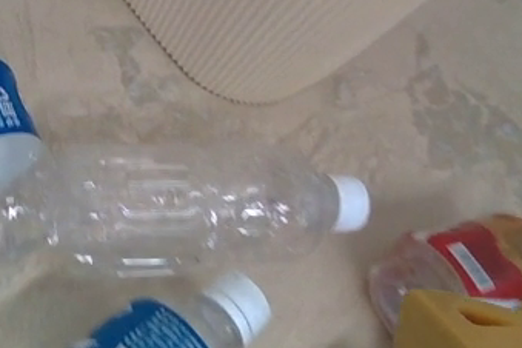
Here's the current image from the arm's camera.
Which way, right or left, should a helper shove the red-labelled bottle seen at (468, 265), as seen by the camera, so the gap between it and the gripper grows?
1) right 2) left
1) right
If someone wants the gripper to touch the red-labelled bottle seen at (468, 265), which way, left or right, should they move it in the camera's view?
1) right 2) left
1) right
